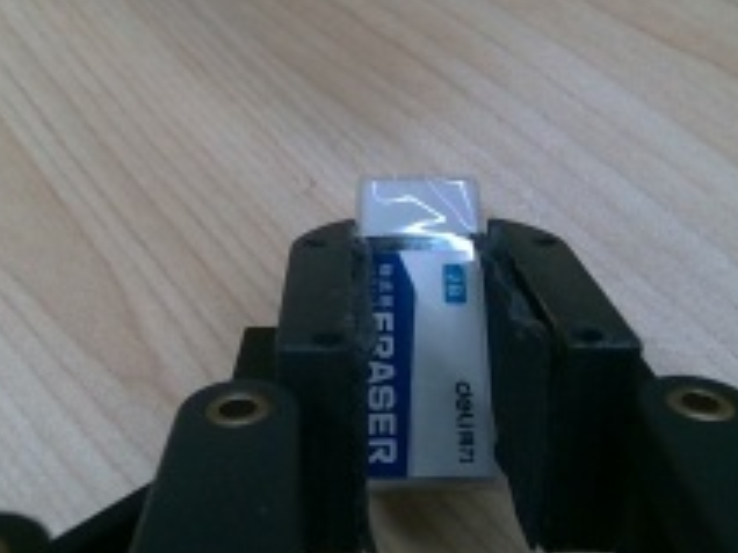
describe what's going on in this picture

a black two-jaw gripper has a blue and white eraser between its jaws. the eraser is in shiny clear wrapping, and behind it is a pale wood-grain surface with nothing else on it.

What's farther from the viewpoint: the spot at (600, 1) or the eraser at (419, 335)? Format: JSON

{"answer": "spot at (600, 1)"}

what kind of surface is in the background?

it's a light surface with a wood-grain pattern.

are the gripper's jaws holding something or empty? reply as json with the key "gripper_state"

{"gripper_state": "holding something"}

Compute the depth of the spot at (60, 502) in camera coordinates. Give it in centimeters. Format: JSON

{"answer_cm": 10.6}

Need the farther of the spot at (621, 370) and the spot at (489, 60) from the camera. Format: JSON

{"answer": "spot at (489, 60)"}

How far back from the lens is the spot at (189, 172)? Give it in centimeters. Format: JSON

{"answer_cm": 12.3}

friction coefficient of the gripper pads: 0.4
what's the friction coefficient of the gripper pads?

the gripper pads have a friction coefficient of 0.4.

